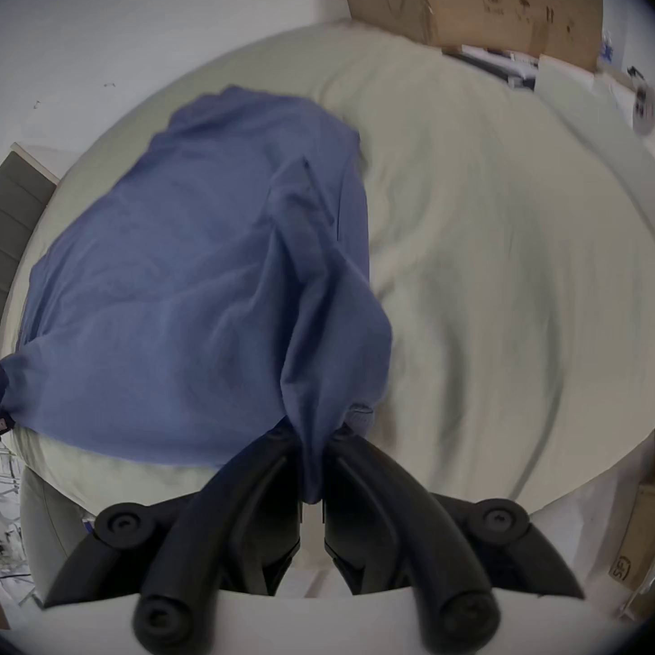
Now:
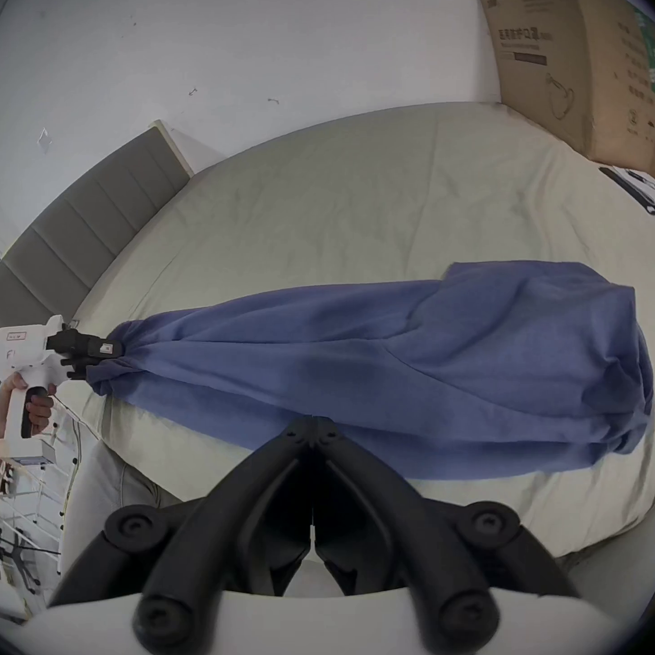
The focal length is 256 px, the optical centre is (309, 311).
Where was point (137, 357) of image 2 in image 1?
[14, 389]
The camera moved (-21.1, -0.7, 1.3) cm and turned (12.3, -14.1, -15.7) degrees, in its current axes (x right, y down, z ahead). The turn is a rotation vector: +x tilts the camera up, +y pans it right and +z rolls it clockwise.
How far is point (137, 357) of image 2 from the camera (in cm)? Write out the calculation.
Same point in image 1: (14, 389)
Lens distortion: too large to triangulate
Depth ≈ 29.5 cm
